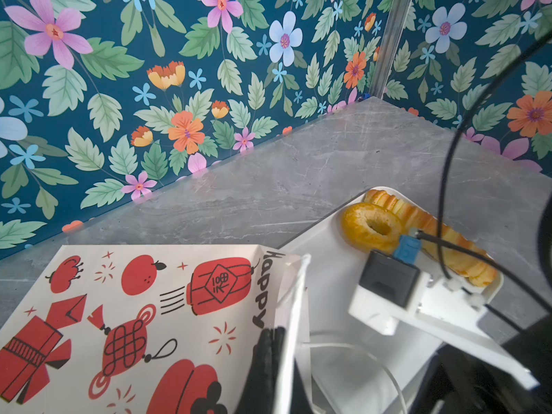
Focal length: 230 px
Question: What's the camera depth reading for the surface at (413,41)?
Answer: 61 centimetres.

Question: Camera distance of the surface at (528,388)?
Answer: 12 centimetres.

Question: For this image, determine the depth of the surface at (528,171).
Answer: 48 centimetres.

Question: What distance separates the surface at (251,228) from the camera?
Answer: 40 centimetres.

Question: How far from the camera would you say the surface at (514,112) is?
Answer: 51 centimetres.

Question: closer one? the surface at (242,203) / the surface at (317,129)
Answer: The surface at (242,203).

